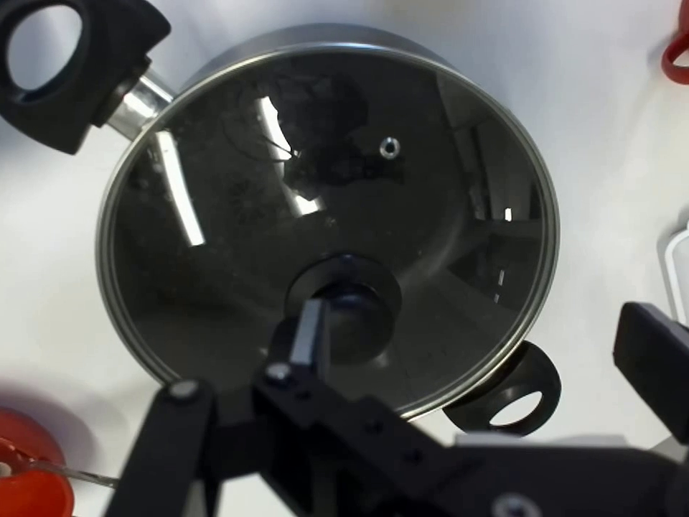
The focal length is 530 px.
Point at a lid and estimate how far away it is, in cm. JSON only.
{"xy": [337, 156], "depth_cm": 24.5}
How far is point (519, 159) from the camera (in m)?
0.27
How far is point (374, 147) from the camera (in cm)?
24.4
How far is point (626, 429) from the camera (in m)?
0.55
